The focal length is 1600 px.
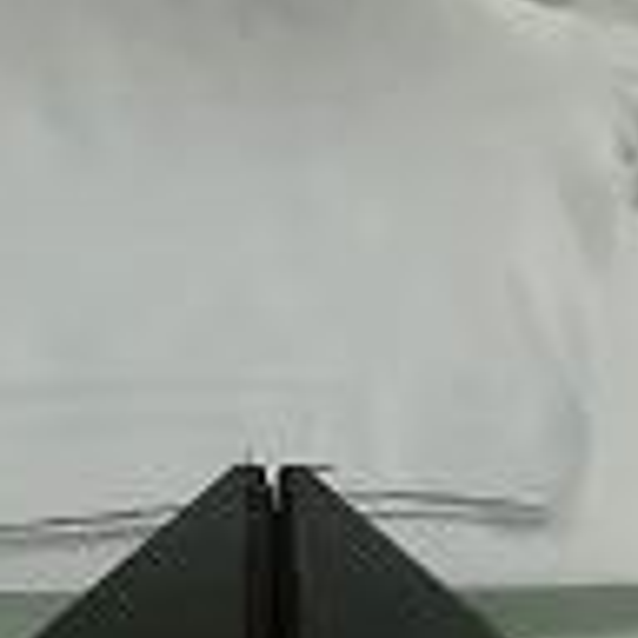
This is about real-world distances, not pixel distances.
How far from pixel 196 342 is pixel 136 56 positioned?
0.056m

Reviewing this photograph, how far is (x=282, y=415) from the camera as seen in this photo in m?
0.324

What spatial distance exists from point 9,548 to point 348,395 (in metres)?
0.080

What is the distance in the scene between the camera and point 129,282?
0.299 m

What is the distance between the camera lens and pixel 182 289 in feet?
1.005

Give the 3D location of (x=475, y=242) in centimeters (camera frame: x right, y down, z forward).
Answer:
(3.4, -1.7, 34.9)

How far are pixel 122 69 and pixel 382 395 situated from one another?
0.301 ft

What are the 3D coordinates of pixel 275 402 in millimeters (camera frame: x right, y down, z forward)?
(-9, 17, 323)

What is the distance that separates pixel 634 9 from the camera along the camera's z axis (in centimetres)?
36.9

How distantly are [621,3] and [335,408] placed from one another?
118 millimetres

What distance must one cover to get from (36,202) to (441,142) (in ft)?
0.314

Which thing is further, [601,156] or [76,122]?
[601,156]

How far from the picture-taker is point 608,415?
0.381 meters

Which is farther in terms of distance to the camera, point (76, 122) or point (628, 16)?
point (628, 16)

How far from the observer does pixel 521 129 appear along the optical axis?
35.3 cm

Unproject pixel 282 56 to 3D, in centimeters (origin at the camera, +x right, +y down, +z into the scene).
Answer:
(-0.7, -5.2, 31.3)

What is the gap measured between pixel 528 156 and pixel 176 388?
0.101 metres

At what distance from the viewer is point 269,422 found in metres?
0.322

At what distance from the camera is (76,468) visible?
297mm

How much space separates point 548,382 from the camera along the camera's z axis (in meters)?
0.368
